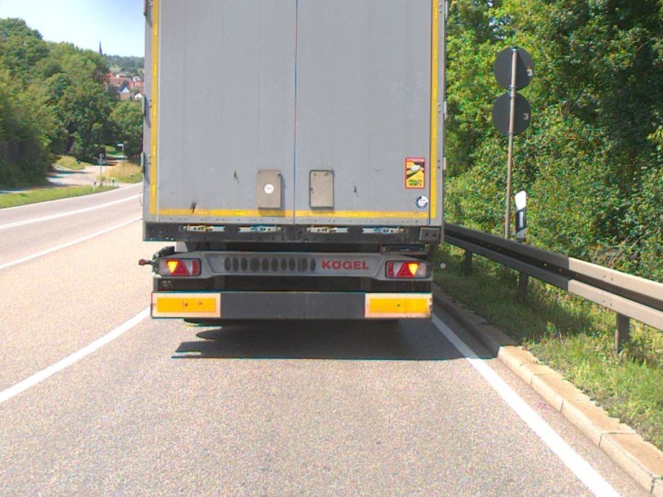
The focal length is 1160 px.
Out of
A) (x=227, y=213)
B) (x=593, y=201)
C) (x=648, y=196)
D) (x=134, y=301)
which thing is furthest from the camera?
(x=593, y=201)

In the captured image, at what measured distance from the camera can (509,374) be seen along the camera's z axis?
9.29 m

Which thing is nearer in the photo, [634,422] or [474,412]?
[634,422]

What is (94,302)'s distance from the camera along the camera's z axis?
14.2 meters

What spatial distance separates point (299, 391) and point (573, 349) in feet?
8.08

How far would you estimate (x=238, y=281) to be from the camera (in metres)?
10.5

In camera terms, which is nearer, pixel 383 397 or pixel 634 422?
pixel 634 422

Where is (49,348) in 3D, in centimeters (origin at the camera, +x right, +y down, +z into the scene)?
(-251, 85, 1045)

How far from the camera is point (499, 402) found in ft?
26.6

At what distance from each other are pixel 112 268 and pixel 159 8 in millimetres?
9972

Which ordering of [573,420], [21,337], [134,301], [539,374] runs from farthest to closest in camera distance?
[134,301] → [21,337] → [539,374] → [573,420]

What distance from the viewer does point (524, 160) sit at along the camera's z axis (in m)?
23.5

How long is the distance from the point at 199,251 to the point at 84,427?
5069mm

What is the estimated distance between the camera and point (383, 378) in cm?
920

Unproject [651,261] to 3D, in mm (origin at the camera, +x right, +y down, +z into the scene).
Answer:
(4114, 152, 14917)

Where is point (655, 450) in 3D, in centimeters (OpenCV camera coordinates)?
(178, 106, 643)

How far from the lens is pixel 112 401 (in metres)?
8.02

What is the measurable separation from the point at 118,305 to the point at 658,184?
25.1 feet

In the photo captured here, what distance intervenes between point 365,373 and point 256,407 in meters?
1.57

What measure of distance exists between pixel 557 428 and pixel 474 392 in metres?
2.16

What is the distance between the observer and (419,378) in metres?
9.22

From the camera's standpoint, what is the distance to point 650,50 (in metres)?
16.9

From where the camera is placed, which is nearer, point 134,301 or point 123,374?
point 123,374
